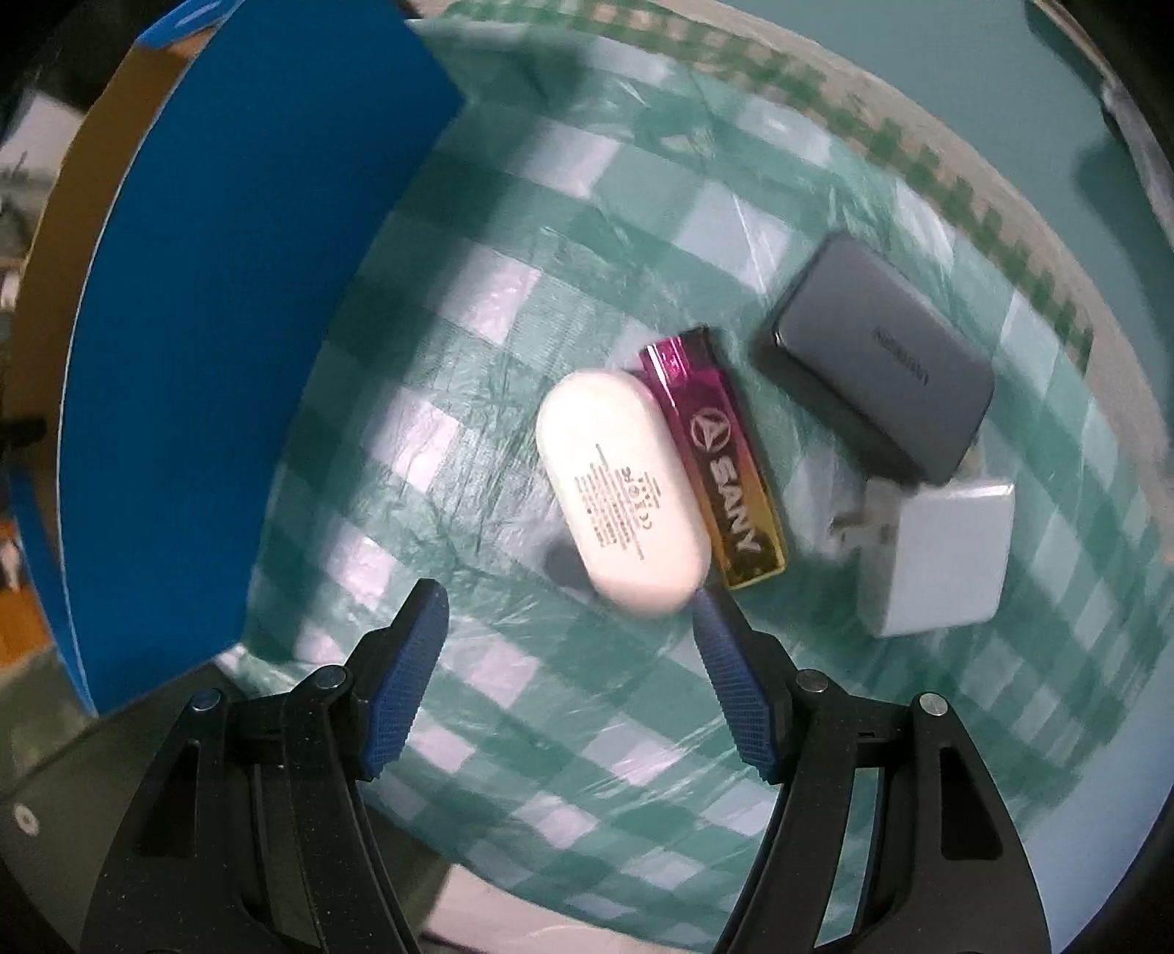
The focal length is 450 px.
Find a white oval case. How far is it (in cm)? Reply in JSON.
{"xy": [623, 498], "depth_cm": 12.1}
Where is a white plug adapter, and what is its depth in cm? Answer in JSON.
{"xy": [942, 557], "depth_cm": 10.0}
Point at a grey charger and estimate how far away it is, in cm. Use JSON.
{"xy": [880, 360], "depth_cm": 9.0}
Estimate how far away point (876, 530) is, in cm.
11.6
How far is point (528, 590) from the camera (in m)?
0.158
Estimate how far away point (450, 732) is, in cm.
17.4
